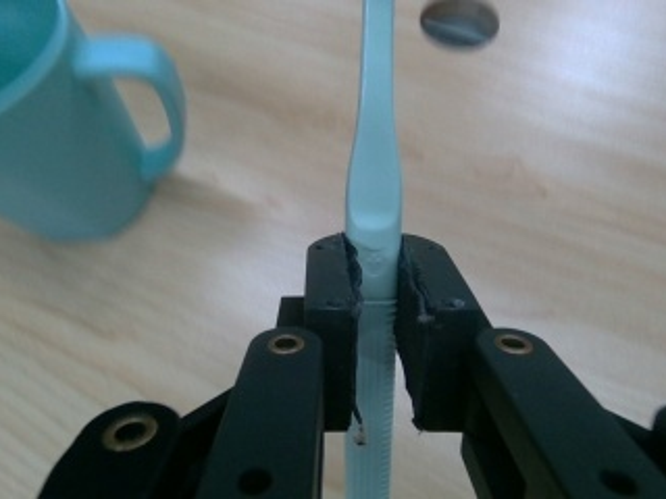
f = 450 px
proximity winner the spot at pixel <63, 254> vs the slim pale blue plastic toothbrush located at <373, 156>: the slim pale blue plastic toothbrush located at <373, 156>
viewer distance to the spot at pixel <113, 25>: 297 mm
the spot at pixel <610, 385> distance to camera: 197 mm
